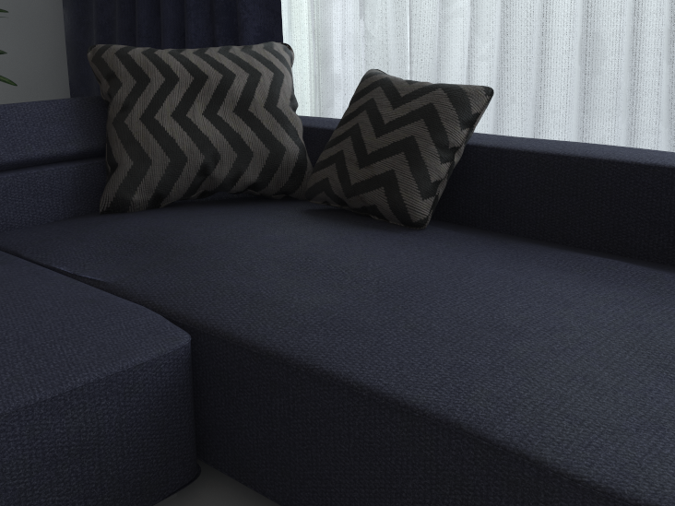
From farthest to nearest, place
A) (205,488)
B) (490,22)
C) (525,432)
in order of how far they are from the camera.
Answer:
(490,22)
(205,488)
(525,432)

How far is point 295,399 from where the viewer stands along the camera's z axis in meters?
1.27

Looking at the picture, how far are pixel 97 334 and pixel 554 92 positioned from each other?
1667mm

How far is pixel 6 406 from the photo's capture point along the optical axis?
1.14 m

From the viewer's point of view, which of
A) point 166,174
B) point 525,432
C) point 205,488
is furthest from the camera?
point 166,174

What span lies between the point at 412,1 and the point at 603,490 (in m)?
2.12

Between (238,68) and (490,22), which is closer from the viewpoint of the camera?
(238,68)

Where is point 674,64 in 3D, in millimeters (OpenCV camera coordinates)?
(912, -508, 2170)

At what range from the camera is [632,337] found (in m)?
1.28

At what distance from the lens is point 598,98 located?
2.37m

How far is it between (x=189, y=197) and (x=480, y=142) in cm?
78

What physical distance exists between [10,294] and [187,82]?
860mm

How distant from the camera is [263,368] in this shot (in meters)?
1.31

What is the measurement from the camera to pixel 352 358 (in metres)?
1.24

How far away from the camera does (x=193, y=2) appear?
336cm

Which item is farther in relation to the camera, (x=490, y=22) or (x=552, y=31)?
(x=490, y=22)

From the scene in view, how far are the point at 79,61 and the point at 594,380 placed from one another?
3.60 m

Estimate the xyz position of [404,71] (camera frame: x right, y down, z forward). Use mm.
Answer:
(236, -641, 2831)

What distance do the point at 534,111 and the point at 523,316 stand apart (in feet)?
4.36

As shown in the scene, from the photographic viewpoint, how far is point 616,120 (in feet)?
7.83

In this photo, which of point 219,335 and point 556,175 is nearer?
point 219,335

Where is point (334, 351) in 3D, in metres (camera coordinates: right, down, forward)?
(-0.01, 0.15, 1.26)

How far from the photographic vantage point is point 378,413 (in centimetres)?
115
